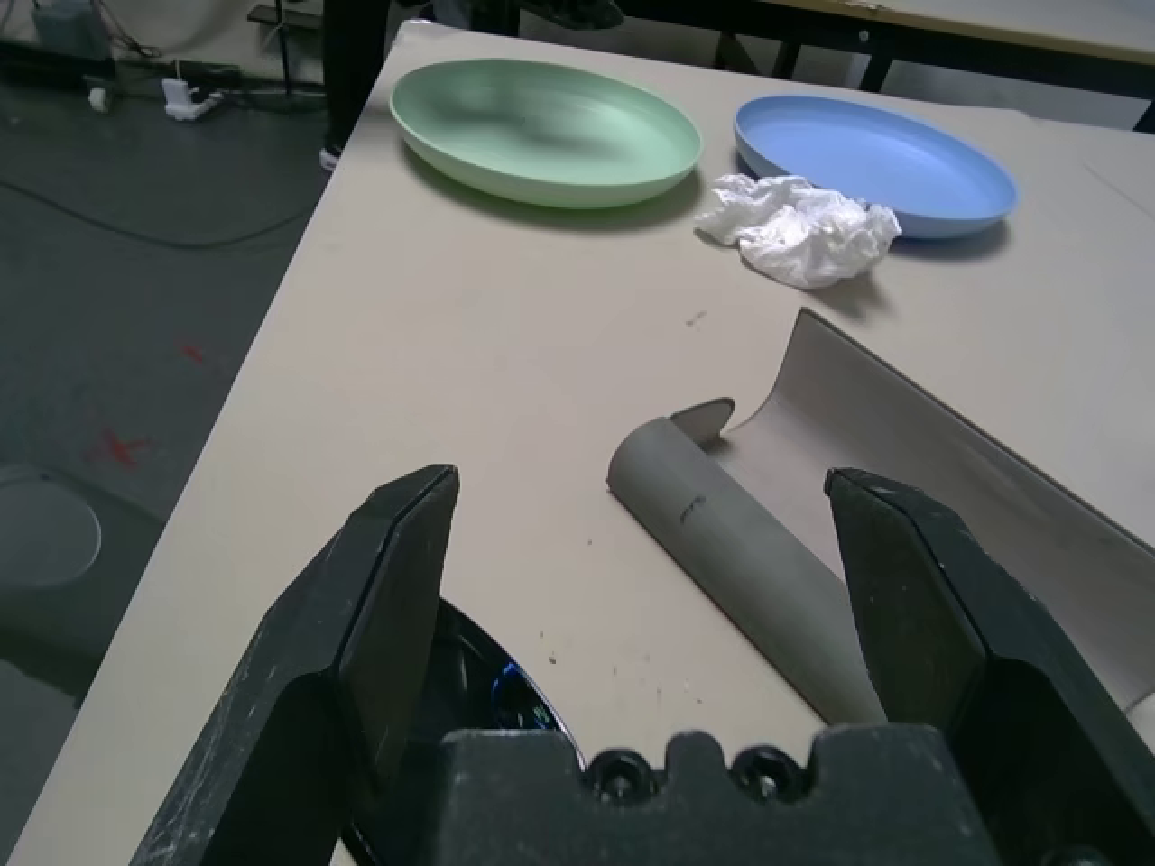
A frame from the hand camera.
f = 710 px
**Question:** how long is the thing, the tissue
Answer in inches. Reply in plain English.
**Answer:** Looks like 3.5 inches.

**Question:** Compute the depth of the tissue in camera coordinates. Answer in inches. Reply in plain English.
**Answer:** 14.4 inches or so.

